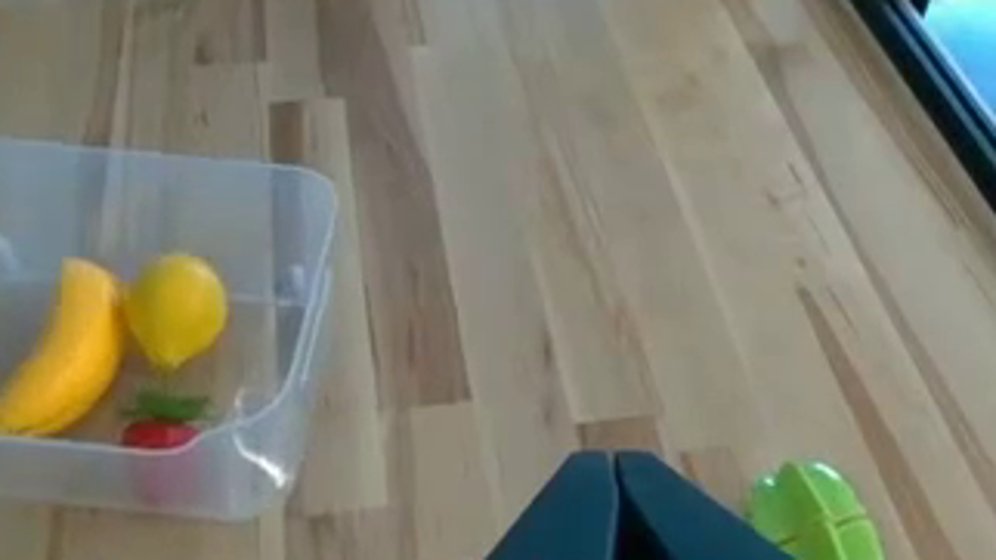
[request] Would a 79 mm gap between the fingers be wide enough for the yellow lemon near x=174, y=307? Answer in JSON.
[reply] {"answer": true}
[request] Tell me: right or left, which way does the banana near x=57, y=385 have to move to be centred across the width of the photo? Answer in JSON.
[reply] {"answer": "right"}
